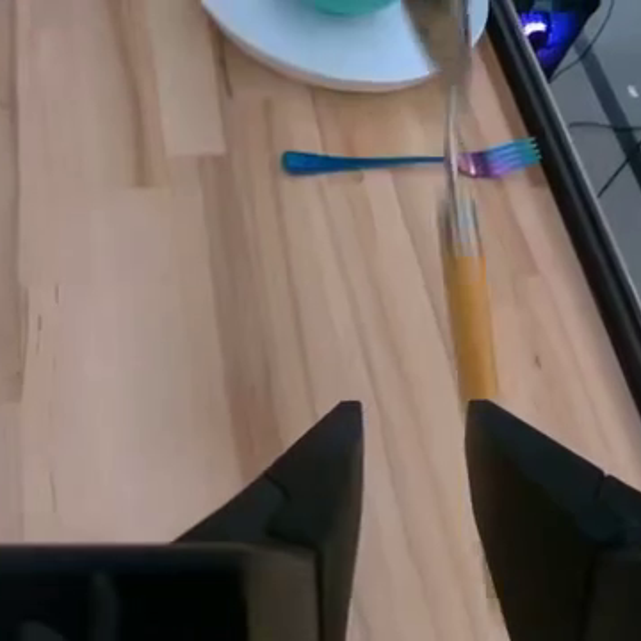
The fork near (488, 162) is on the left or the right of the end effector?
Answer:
Right
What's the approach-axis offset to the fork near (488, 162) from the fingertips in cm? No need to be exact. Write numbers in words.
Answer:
Thirty-eight centimetres
